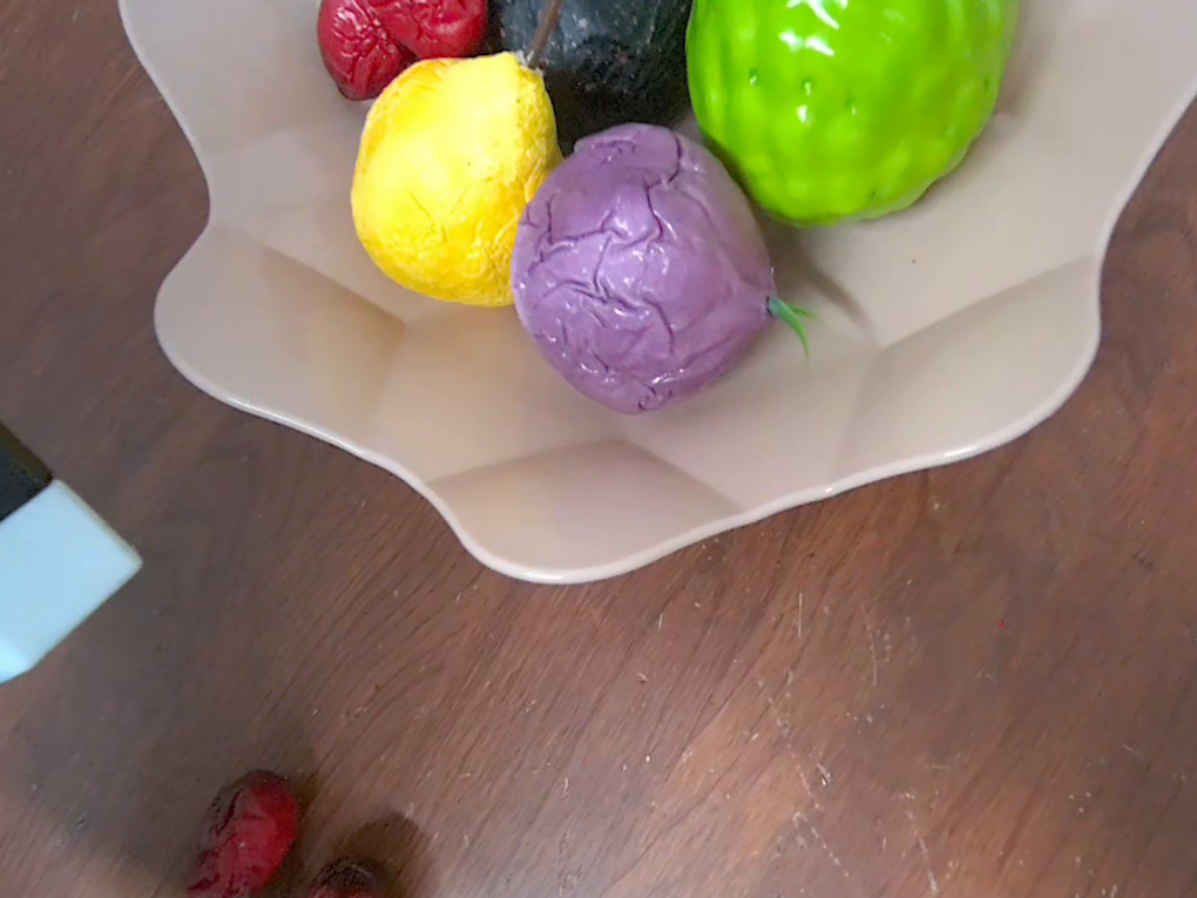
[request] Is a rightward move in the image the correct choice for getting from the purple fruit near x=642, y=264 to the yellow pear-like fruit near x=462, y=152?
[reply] No.
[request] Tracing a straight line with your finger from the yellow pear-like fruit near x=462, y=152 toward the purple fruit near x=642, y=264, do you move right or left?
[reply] Right.
